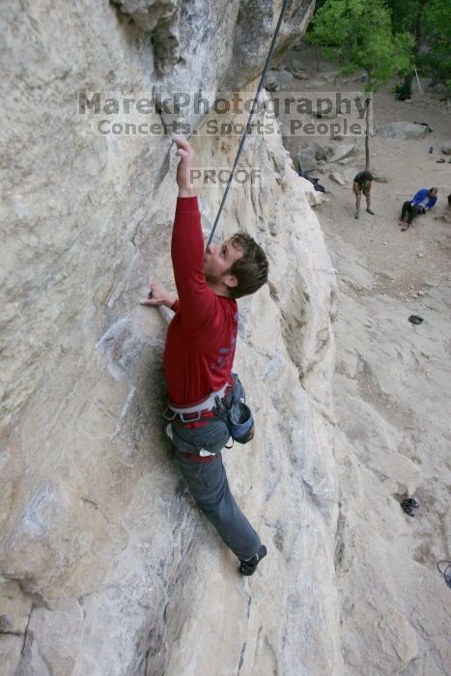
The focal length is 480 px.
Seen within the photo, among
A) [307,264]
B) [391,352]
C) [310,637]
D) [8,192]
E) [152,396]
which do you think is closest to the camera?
[8,192]

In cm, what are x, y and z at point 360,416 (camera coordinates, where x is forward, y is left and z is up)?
(751, -209, -122)

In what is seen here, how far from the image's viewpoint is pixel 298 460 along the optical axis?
464cm

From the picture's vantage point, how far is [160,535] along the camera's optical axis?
2725 millimetres

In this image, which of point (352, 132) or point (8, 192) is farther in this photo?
point (352, 132)

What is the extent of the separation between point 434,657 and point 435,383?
4589mm

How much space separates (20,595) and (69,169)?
1842 mm

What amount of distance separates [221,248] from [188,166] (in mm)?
513

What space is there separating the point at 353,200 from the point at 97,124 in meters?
13.4

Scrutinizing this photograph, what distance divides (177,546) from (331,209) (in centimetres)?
1249

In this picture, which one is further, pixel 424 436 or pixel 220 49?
pixel 424 436

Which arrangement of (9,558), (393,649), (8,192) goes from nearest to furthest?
(8,192) → (9,558) → (393,649)

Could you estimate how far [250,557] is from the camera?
319 centimetres

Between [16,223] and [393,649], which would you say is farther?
[393,649]

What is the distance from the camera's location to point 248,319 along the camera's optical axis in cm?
461

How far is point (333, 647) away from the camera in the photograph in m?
4.03

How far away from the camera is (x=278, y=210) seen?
6617 millimetres

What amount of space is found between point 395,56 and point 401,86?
7.99m

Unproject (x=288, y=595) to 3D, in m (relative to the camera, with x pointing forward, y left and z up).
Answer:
(3.80, -0.49, -2.02)

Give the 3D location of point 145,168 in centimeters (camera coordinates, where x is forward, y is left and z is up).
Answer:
(237, 39, 83)

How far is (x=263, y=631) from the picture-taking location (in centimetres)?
340

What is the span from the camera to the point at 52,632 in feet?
7.18

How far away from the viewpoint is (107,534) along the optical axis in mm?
2492
